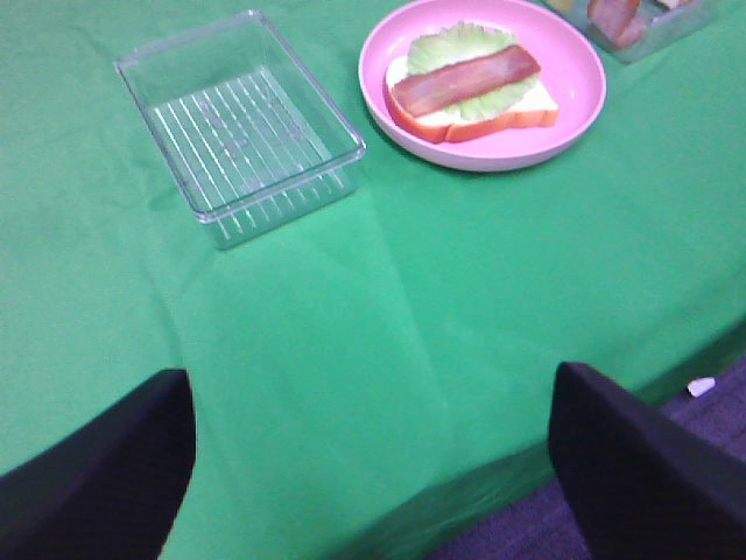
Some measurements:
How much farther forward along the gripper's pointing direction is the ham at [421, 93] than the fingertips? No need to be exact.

around 39 cm

